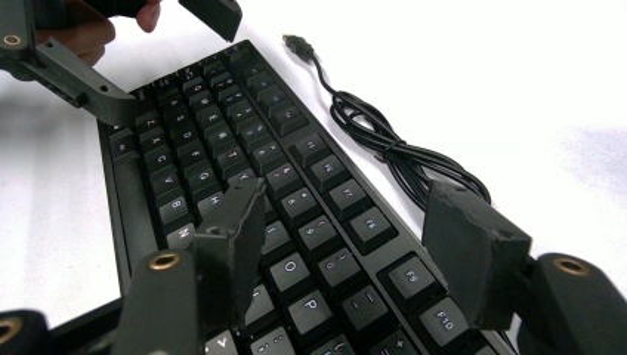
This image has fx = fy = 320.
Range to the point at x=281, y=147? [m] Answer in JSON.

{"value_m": 0.184}

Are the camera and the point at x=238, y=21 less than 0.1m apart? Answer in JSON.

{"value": false}

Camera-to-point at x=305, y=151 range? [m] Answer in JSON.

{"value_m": 0.174}

